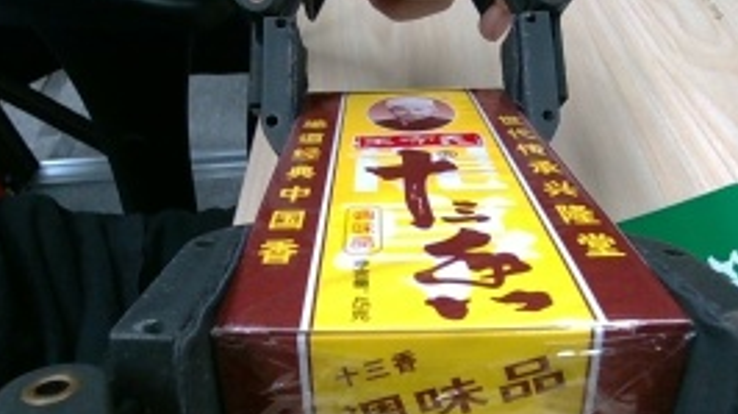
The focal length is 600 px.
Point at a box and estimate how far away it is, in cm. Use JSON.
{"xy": [456, 329], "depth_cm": 7.5}
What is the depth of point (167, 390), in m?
0.07
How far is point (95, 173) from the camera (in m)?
1.36
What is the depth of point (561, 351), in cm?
7.5
